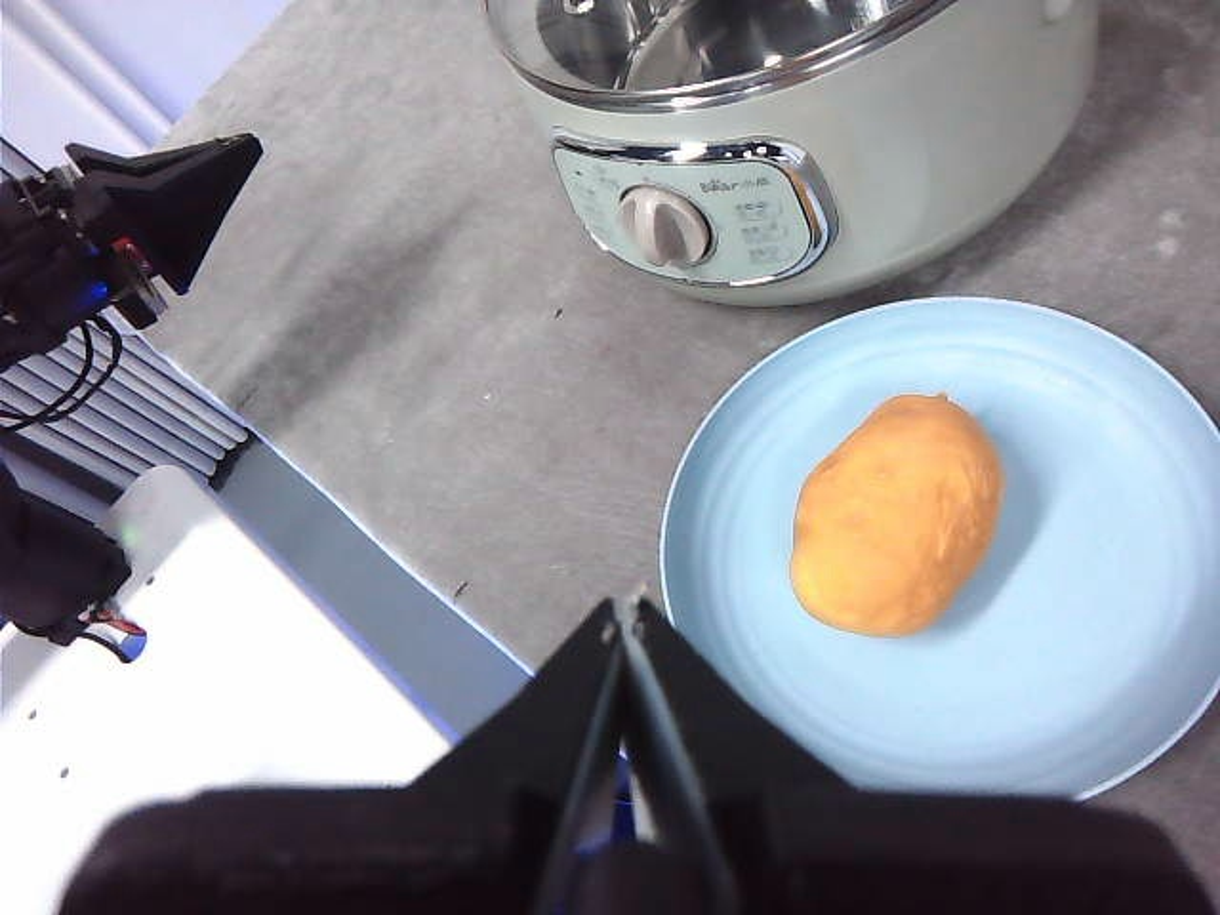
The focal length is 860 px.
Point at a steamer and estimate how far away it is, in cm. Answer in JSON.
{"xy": [915, 134], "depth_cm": 30.8}
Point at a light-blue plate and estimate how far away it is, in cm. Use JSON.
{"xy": [1125, 630], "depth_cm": 29.1}
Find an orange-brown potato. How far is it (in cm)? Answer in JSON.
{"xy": [898, 513], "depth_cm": 28.2}
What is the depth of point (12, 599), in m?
0.438
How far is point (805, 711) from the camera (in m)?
0.316
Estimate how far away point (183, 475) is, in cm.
52.2
